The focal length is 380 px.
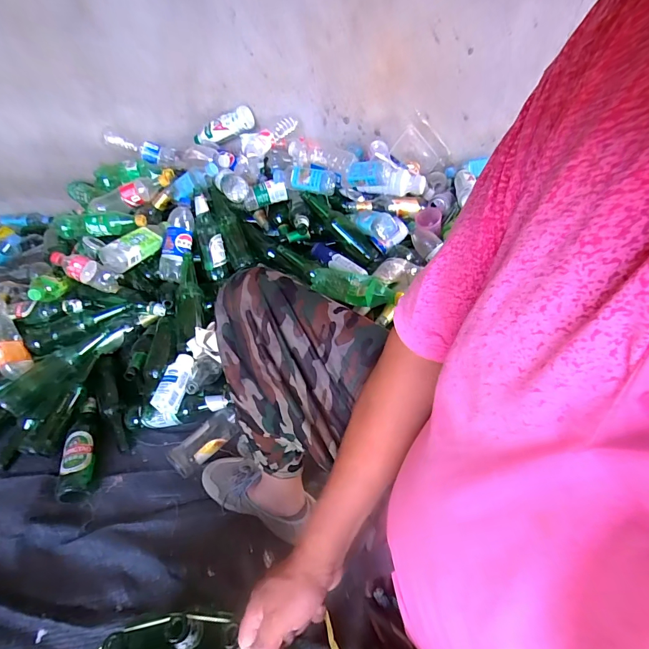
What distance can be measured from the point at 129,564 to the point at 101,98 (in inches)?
46.94

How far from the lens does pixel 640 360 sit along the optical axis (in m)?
0.166

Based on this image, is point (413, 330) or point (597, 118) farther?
point (413, 330)

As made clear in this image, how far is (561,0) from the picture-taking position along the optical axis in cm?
97.3

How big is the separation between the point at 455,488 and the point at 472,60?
120.3 centimetres

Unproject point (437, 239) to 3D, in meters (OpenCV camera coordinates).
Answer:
(0.297, -0.223, 0.996)

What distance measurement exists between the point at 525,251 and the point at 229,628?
0.524 metres

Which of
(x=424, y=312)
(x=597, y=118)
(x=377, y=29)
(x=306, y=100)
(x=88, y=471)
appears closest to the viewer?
(x=597, y=118)

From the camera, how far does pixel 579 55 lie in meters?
0.210

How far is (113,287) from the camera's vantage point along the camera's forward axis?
37.83 inches

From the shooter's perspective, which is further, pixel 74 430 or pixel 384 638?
pixel 74 430

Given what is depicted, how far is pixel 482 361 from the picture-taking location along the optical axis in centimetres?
23.9

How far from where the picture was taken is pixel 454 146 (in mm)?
1187

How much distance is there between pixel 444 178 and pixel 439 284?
1.005m

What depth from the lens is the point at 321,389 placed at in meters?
0.469

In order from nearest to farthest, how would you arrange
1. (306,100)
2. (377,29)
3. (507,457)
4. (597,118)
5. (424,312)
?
(597,118), (507,457), (424,312), (377,29), (306,100)

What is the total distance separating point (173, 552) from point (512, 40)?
4.844ft

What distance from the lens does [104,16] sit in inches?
36.61

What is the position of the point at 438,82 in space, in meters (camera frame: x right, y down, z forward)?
(0.330, -0.701, 1.096)

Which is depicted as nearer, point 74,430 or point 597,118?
point 597,118

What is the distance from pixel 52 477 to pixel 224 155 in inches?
35.59

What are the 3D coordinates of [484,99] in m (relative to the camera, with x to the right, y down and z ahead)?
(0.473, -0.664, 1.117)

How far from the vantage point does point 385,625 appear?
0.378 metres
